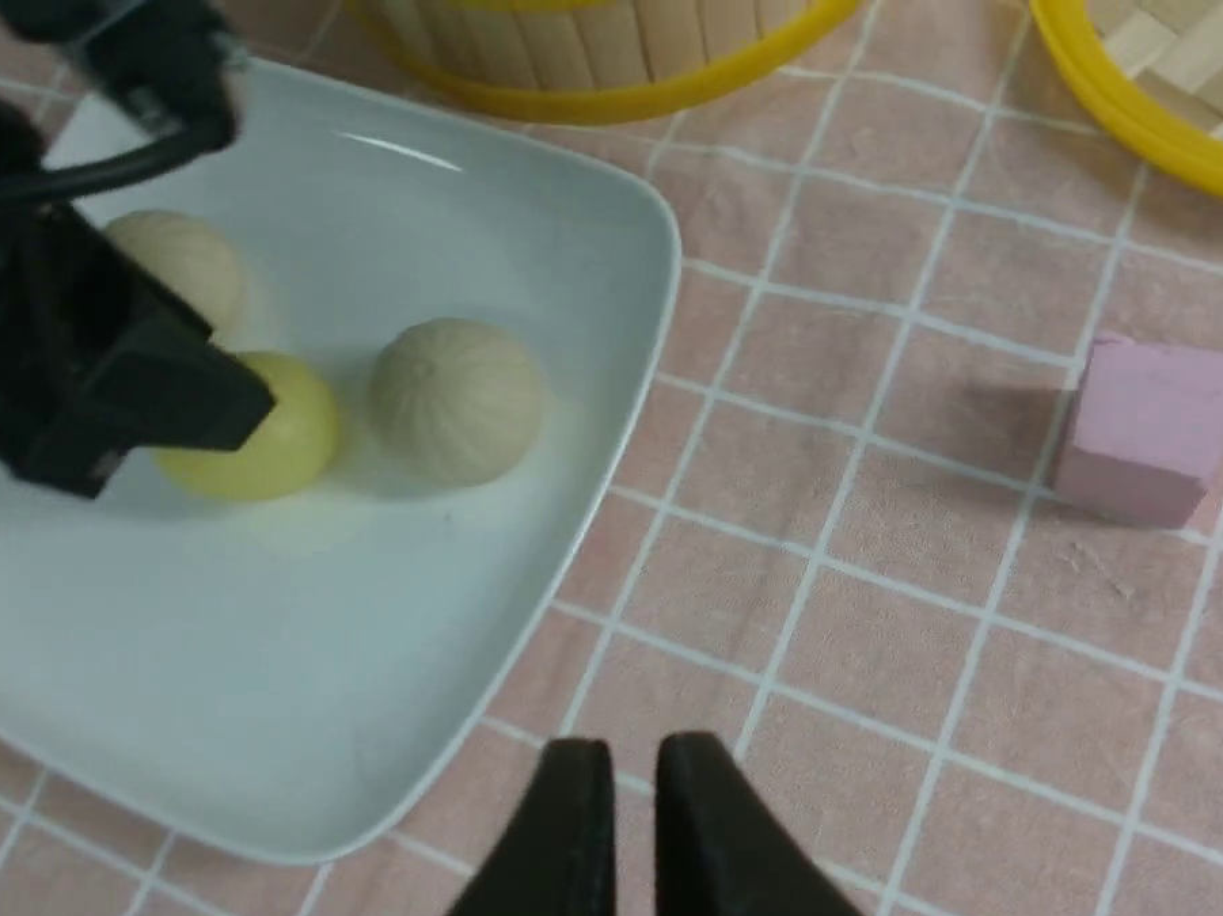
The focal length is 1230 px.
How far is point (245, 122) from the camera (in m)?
0.439
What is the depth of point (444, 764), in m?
0.330
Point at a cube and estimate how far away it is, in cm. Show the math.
Location: (1144, 439)
Opposite edges: (1126, 518), (1169, 345)
Span in pixels = √((1169 − 1126)² + (518 − 345)²) = 178 px
Actual span ≈ 4.6 cm
Depth = focal length × actual span / span in pixels = 1230 × 4.6 / 178 = 31.8 cm
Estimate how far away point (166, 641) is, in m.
0.380
